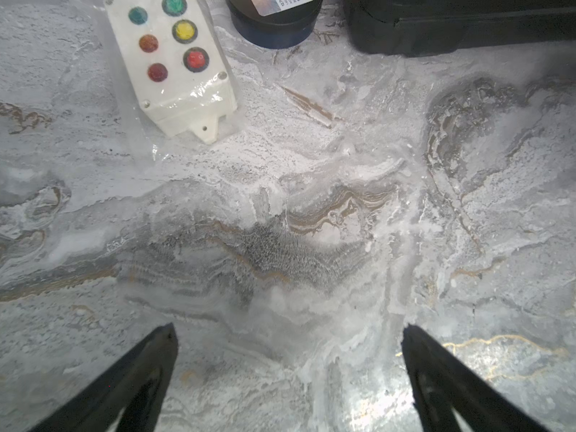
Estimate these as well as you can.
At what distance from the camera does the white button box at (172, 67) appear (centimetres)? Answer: roughly 14.8 centimetres
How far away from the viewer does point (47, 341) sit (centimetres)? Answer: roughly 14.7 centimetres
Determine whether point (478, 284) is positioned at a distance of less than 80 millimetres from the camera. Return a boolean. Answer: false
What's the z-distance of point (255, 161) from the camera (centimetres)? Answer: roughly 17.8 centimetres
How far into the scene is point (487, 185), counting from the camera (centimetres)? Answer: roughly 18.6 centimetres
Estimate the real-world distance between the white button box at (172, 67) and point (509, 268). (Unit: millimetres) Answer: roughly 263 millimetres
